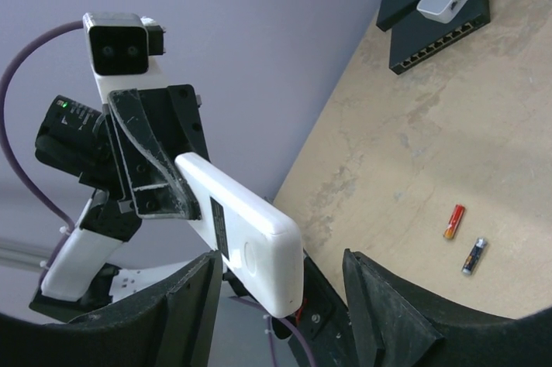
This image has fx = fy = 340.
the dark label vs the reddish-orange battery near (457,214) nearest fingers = dark label
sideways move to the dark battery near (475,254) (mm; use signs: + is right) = 209
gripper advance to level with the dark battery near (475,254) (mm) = 117
